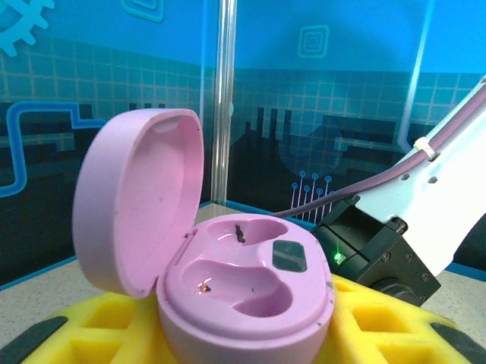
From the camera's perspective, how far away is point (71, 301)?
0.453 meters

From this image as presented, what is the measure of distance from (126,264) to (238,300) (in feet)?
0.083

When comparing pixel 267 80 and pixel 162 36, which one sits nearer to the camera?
pixel 162 36

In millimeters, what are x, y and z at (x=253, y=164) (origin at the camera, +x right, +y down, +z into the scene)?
(32, -51, 911)

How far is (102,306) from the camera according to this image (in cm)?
6.7

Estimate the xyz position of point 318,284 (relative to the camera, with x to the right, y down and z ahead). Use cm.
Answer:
(1.7, 2.3, 6.5)

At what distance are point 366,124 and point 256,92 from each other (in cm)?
31.5

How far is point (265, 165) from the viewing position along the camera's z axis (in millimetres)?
889

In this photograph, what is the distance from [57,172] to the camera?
54.7cm

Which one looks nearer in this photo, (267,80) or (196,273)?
(196,273)

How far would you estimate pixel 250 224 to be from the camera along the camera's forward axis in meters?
0.097

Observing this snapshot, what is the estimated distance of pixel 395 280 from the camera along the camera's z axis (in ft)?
0.583

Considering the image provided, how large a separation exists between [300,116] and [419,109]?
27.9cm

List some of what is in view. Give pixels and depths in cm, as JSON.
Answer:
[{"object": "open lilac pebble-shaped charging case", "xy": [246, 284], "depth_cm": 6.7}]

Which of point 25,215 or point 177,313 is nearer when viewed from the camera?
point 177,313

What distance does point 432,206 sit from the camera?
7.19 inches

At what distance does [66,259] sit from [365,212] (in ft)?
1.951

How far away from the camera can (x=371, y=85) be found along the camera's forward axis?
0.699m
